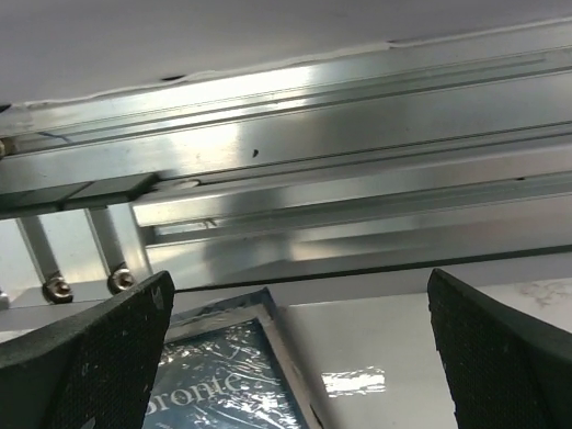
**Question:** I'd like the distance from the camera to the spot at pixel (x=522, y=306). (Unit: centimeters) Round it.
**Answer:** ~15cm.

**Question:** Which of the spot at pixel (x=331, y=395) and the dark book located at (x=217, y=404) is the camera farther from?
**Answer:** The spot at pixel (x=331, y=395).

